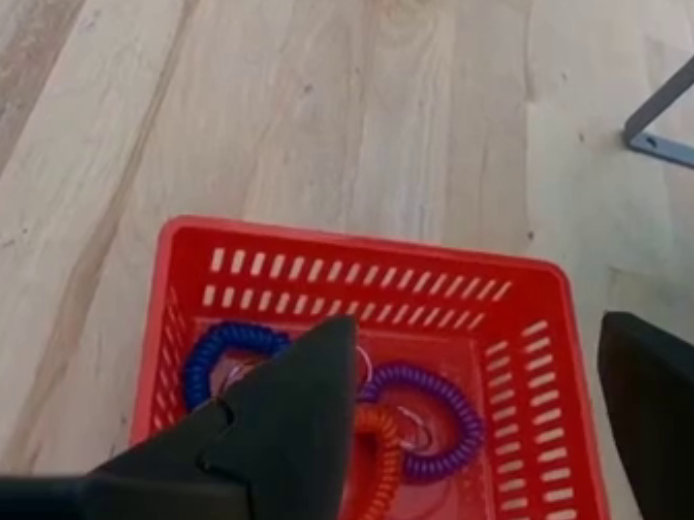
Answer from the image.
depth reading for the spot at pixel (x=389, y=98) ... 350 millimeters
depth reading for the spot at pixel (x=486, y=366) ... 289 millimeters
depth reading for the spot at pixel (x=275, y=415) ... 71 millimeters
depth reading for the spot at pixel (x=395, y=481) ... 248 millimeters
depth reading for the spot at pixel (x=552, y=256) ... 335 millimeters
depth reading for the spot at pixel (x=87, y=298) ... 264 millimeters
